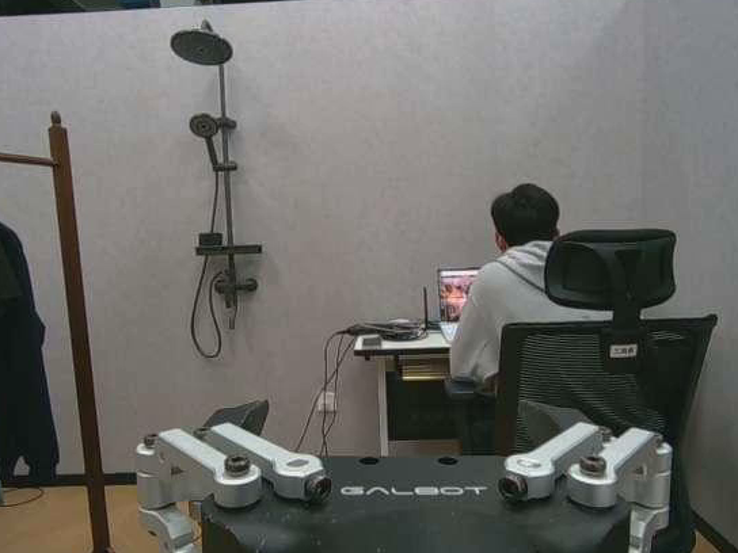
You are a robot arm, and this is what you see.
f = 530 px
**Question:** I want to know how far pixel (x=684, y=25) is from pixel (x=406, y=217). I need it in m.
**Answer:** Looks like 1.29 m.

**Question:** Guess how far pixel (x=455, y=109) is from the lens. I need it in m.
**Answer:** Maybe 2.36 m.

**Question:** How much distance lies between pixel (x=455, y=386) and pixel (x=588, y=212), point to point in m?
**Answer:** That's roughly 1.30 m.

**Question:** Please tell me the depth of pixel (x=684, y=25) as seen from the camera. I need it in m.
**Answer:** Its depth is about 1.99 m.

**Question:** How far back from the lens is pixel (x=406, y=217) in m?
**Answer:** Its depth is about 2.41 m.

